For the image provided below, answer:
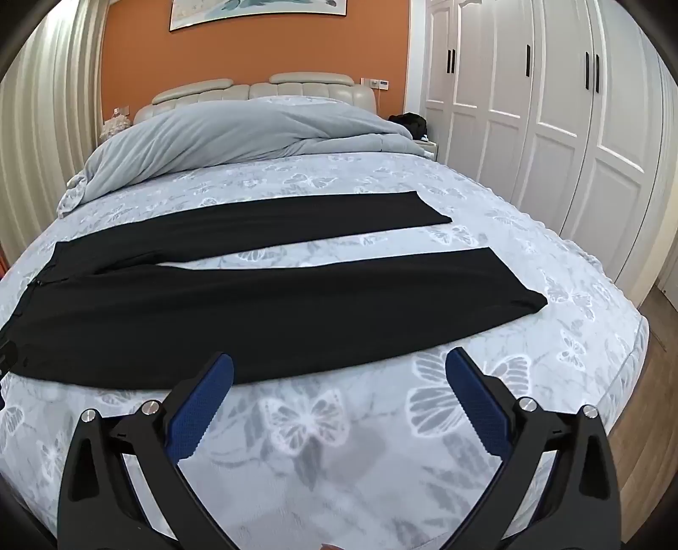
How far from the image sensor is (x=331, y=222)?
0.459 meters

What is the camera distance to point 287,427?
181 mm

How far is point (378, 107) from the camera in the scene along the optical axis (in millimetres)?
1933

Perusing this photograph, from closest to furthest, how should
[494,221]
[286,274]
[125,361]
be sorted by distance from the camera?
1. [125,361]
2. [286,274]
3. [494,221]

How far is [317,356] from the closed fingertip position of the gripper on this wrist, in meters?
0.113

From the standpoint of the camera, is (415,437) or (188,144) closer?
(415,437)

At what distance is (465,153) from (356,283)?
181.2cm

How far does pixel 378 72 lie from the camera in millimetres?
1722

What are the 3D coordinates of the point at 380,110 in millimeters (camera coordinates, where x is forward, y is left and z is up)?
(1955, -381, 1449)

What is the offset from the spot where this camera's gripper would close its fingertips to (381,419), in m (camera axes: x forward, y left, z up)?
(0.060, -0.035, -0.082)

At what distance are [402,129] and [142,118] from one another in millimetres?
1833

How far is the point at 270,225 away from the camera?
43.9cm

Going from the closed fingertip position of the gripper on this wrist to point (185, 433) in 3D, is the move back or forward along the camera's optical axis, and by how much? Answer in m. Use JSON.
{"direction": "back", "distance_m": 0.069}

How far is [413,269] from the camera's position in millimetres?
331

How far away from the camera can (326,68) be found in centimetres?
160.4

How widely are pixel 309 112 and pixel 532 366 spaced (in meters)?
1.155

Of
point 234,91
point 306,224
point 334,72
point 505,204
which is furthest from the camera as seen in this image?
point 334,72

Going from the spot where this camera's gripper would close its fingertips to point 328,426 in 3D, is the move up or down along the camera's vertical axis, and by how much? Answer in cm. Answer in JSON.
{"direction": "down", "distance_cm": 8.5}

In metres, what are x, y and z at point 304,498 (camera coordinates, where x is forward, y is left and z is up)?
(0.132, 0.023, -0.157)

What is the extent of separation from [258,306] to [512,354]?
0.294 metres

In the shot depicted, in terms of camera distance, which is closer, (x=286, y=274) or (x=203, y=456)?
(x=203, y=456)

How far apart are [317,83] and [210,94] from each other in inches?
30.85

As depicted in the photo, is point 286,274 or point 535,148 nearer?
point 286,274

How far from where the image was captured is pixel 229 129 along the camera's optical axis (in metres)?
0.805

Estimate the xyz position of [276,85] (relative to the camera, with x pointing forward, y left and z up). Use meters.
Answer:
(1.474, 0.433, 1.355)

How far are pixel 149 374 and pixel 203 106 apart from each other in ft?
3.297

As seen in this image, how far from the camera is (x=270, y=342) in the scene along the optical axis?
243mm
